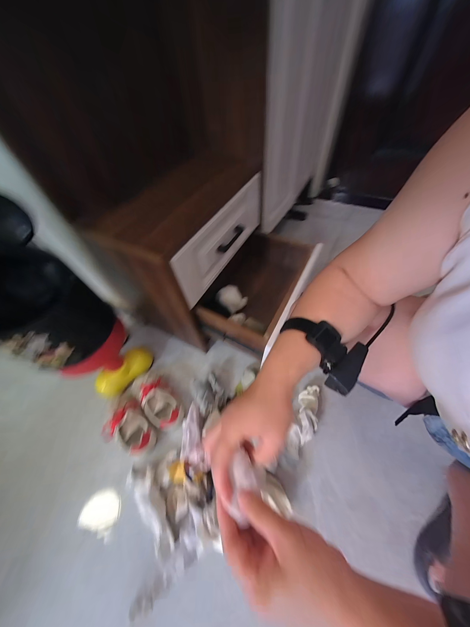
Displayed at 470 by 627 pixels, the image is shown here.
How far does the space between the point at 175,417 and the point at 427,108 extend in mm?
1757

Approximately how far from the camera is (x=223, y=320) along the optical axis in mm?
561

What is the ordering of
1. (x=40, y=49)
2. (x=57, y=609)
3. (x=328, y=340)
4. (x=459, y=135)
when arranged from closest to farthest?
(x=459, y=135)
(x=328, y=340)
(x=40, y=49)
(x=57, y=609)

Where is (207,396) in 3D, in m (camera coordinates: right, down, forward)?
(-0.082, 0.243, 0.604)

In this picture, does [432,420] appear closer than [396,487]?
Yes

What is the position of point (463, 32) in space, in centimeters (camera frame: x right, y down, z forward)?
(91.0, -111.8, 82.1)

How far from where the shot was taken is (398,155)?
3.954ft

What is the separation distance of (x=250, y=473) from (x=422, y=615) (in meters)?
0.160

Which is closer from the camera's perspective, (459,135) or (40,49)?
(459,135)

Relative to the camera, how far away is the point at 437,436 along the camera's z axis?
315 millimetres

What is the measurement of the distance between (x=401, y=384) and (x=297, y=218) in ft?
3.482

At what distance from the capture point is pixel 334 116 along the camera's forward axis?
3.469 feet

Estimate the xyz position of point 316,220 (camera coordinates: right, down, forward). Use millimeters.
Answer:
(470, -540, 1193)

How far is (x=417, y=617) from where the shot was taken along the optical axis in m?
0.163

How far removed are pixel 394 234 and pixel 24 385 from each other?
104.9 centimetres

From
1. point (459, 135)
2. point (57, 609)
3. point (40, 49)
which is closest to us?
point (459, 135)

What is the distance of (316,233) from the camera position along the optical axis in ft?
3.525

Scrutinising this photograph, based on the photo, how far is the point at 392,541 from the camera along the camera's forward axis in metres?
0.455

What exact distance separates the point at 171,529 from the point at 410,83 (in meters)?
1.818

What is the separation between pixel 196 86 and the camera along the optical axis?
41.7cm

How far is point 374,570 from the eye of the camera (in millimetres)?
428

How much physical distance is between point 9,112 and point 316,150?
4.150 ft

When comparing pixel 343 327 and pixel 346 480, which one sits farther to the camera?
pixel 346 480
